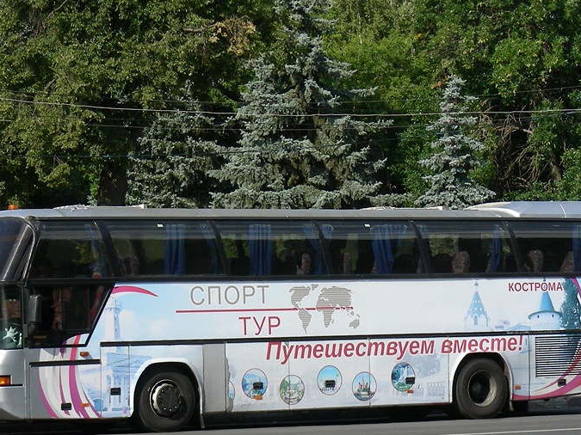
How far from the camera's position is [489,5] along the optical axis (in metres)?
54.5

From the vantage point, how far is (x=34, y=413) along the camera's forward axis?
1714 cm

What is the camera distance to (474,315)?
65.6ft

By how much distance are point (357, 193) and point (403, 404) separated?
28.2m

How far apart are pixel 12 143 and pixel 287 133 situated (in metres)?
11.1

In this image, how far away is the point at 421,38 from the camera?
61703 millimetres

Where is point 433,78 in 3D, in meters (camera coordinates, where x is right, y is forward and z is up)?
(6.69, 57.33, 6.51)

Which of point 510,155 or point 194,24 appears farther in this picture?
point 510,155

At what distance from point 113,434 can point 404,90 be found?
143 feet

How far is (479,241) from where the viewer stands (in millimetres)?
20274

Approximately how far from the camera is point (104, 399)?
1765cm

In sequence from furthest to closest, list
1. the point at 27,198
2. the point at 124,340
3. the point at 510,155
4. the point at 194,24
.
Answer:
the point at 510,155
the point at 27,198
the point at 194,24
the point at 124,340

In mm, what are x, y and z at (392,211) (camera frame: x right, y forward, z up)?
(1671, 20081, 91)

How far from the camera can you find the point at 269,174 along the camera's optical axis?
155 feet

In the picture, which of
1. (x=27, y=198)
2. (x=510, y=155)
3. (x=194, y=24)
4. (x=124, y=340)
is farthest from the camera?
(x=510, y=155)

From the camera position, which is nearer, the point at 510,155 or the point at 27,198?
the point at 27,198

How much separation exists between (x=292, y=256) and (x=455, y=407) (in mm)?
3876

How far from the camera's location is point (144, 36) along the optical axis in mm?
39646

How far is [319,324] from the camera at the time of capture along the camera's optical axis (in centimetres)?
1907

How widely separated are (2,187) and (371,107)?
21670mm

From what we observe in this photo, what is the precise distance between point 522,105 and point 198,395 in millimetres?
39721

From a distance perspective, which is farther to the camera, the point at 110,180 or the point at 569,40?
the point at 569,40

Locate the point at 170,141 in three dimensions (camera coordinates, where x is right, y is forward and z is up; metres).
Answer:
(-4.98, 50.68, 3.17)
